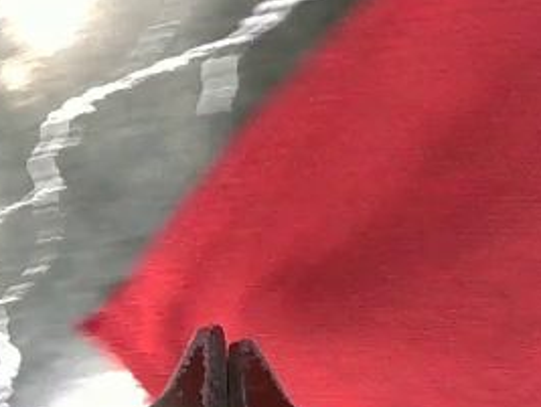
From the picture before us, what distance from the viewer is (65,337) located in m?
0.169

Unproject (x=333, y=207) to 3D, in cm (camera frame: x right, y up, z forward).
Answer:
(1.1, -0.1, 14.5)

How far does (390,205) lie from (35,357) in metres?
0.086

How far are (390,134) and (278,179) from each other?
22mm

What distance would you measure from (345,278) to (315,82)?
0.125 ft

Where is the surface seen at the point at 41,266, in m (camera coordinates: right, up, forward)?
(-0.048, -0.013, 0.163)

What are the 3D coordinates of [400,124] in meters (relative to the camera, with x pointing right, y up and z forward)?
(0.022, 0.013, 0.137)

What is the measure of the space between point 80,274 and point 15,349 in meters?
0.028

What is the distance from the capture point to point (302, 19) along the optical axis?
0.133 m

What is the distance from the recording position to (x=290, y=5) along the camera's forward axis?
0.435 feet

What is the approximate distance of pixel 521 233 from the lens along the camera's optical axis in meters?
0.141

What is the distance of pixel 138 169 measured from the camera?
0.492ft

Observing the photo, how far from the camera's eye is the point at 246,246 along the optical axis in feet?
0.498

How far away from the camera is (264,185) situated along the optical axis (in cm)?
14.6

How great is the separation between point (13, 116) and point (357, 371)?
8.4cm

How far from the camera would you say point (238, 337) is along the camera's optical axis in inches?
6.31

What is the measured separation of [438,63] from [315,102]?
21mm

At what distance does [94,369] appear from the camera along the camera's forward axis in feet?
0.562
